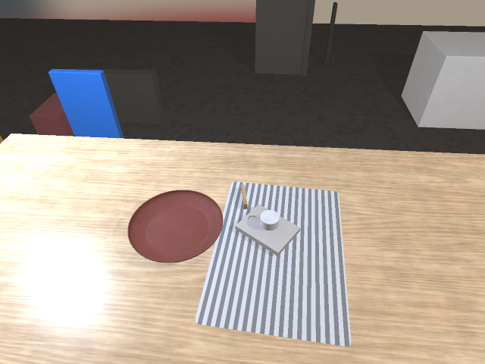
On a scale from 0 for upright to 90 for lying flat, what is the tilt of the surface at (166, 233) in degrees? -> 90°
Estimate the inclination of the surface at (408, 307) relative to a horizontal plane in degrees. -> 0°
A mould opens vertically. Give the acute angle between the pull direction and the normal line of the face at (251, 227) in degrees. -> 0°
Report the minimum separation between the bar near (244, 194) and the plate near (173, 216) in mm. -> 66 mm
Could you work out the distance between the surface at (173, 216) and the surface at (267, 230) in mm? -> 248 mm
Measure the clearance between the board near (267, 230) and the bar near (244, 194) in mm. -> 21 mm
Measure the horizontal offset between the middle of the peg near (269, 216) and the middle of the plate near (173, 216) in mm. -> 233 mm
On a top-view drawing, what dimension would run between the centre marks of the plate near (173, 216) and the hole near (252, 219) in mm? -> 191 mm
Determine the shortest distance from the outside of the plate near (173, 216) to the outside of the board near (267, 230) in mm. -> 32 mm
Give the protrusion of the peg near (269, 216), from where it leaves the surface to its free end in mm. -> 24 mm
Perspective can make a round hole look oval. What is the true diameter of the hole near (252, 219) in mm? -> 23 mm
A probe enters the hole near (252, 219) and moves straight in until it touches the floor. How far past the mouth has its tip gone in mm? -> 4 mm
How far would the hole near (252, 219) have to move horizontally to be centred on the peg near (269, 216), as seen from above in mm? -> 45 mm
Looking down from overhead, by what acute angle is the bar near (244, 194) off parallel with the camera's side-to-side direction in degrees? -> 85°
